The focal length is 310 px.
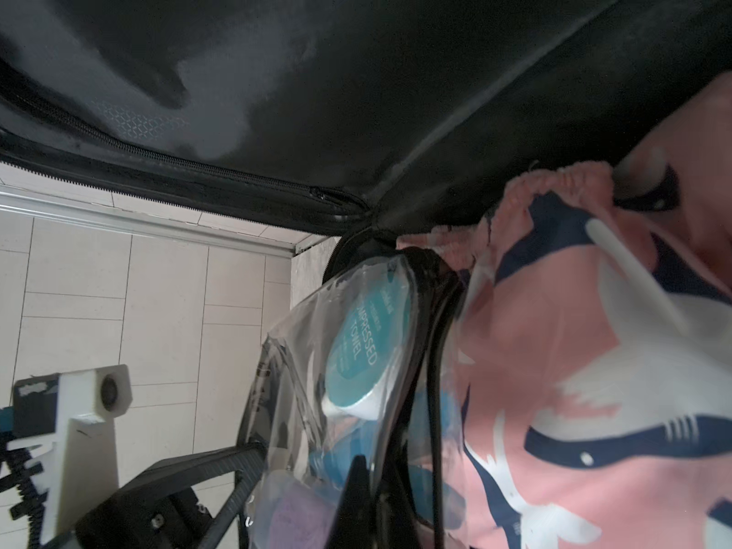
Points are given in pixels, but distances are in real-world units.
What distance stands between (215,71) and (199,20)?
0.029 meters

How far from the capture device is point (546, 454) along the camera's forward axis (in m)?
0.125

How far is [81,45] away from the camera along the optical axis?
0.571 ft

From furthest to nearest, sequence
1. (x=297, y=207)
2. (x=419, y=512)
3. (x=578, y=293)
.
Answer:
(x=297, y=207)
(x=578, y=293)
(x=419, y=512)

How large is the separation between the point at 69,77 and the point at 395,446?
0.273m

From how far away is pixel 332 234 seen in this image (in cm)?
35.7

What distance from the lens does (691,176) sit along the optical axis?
11.5 centimetres

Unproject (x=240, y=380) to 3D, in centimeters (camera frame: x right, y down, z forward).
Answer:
(-28.8, 23.1, 69.8)

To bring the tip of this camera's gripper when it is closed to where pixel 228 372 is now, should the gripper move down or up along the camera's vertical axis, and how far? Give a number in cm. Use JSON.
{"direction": "down", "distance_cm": 15.2}

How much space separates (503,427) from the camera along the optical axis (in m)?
0.142

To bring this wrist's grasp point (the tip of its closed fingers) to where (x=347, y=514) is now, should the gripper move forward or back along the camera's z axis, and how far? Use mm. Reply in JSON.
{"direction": "back", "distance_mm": 27}

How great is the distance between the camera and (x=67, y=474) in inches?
7.42

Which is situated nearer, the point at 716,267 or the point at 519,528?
the point at 716,267

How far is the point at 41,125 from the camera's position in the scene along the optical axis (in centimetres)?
23.3

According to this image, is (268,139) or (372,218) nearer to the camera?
(268,139)

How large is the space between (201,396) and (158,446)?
0.109 m

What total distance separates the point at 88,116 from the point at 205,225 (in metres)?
0.456

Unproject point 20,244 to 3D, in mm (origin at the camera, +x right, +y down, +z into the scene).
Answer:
(-596, -50, 535)

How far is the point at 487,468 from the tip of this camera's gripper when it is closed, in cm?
9.3

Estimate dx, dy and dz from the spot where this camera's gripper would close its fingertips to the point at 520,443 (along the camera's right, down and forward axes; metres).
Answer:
(0.071, 0.015, 0.044)

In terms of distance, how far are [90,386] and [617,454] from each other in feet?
0.957

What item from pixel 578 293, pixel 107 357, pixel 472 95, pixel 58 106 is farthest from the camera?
pixel 107 357

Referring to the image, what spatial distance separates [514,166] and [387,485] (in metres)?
0.171

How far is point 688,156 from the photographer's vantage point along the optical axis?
117 millimetres

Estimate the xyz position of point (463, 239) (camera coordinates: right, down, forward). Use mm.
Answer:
(66, -21, 211)

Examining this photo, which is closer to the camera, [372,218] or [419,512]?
[419,512]

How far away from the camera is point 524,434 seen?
0.134 meters
